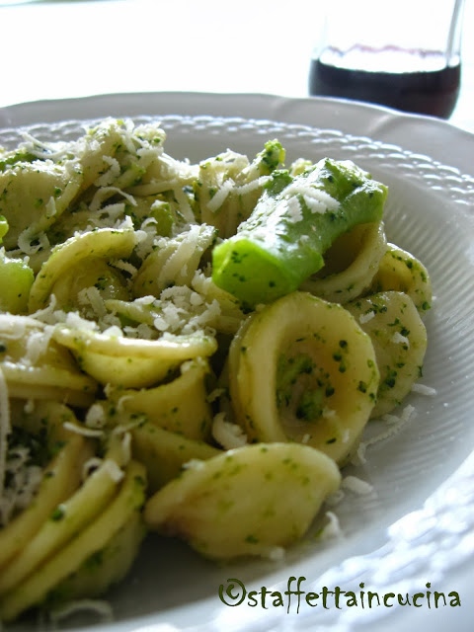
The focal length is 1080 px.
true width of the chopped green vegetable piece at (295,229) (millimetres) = 13
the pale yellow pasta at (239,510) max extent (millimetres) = 24
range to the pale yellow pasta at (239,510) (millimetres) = 132
